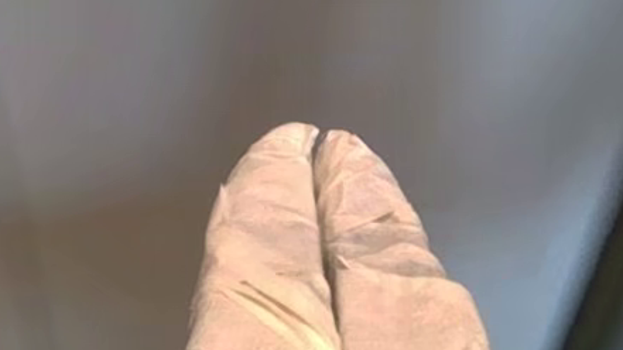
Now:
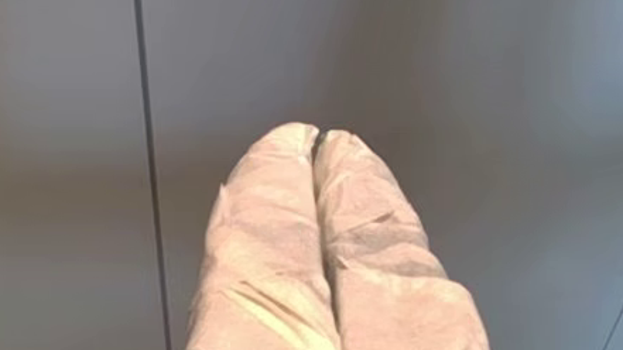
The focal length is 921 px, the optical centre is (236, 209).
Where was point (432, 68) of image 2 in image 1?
[297, 94]
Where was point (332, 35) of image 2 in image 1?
[191, 71]
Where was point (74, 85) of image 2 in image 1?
out of view
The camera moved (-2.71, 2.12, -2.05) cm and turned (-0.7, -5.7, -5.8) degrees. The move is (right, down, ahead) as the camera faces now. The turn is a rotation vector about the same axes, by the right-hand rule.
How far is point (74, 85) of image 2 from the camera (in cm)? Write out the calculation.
Match in image 1: out of view, so can't triangulate
Depth ≈ 66.8 cm
